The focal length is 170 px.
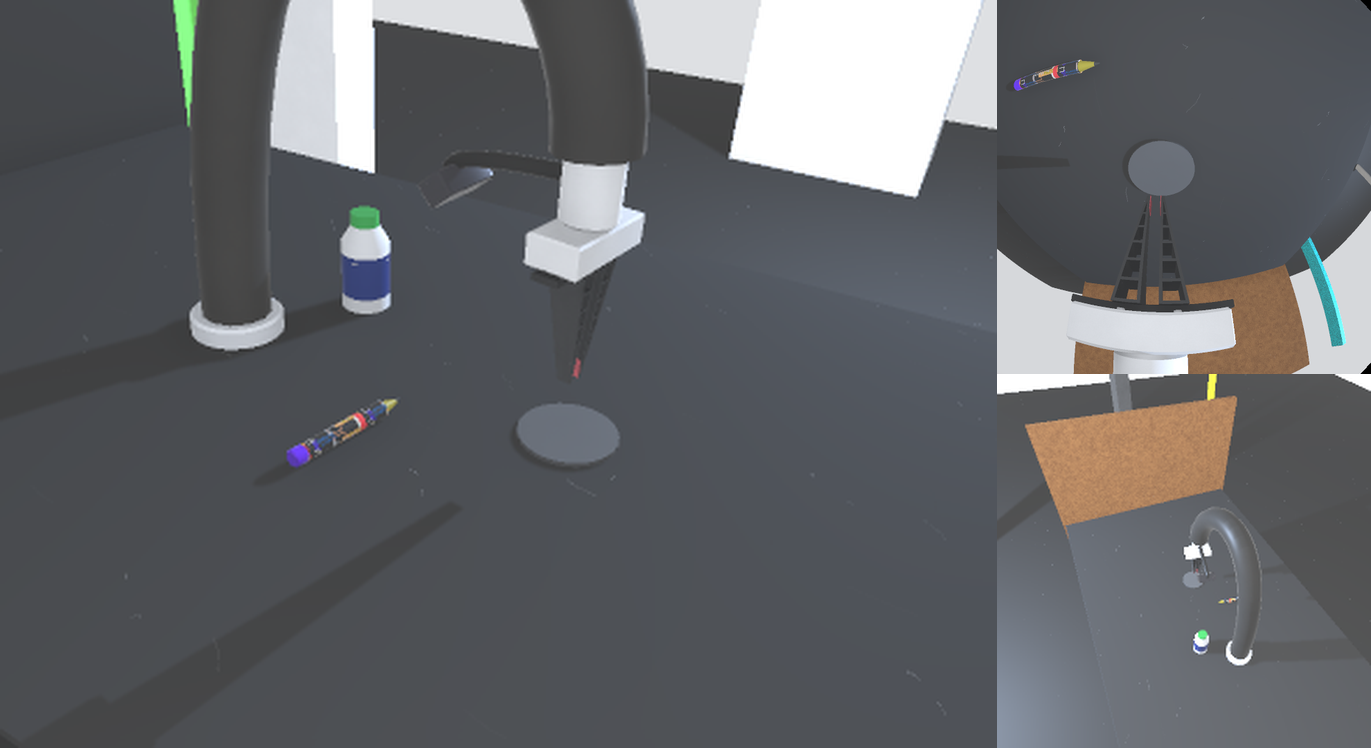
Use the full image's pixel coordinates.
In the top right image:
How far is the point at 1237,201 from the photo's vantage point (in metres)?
0.274

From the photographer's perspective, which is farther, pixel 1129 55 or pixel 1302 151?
pixel 1302 151

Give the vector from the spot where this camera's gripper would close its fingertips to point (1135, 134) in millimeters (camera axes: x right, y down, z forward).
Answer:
(-27, -76, 11)

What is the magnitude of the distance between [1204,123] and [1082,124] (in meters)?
0.147

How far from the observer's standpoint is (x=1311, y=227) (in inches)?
15.48

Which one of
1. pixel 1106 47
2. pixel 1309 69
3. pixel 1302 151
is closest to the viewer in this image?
pixel 1106 47

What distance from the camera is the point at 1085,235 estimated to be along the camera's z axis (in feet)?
1.018

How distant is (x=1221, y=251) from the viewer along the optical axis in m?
0.394

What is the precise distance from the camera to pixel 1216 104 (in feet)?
0.549

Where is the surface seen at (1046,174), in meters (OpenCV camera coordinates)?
(-0.220, -0.020, 0.200)

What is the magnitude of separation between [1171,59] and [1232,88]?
7.2cm

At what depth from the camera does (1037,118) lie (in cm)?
14.2

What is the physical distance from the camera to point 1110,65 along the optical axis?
12.6 centimetres

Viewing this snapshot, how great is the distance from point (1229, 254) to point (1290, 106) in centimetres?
37.9

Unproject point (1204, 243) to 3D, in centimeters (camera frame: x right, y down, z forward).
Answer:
(4.9, 13.0, 36.0)

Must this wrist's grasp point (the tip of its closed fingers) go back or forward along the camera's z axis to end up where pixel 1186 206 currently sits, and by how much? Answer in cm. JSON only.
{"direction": "forward", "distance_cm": 10.0}

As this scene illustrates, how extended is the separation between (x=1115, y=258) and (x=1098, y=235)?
0.373 ft

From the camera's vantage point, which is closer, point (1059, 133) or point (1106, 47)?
point (1106, 47)

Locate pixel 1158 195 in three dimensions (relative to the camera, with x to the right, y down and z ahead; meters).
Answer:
(-0.038, 0.012, 0.243)

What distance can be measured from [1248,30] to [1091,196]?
0.313 m

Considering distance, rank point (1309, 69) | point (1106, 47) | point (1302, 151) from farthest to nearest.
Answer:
point (1302, 151) → point (1309, 69) → point (1106, 47)

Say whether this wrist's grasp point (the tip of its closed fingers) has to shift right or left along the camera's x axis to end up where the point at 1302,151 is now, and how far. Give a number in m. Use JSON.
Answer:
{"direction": "right", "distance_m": 0.220}

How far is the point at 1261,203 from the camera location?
11.23 inches

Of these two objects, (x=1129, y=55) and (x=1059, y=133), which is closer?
(x=1129, y=55)

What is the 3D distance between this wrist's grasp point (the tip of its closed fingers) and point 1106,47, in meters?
0.172

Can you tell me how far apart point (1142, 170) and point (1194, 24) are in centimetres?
18.7

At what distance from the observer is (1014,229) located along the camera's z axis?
4.404 ft
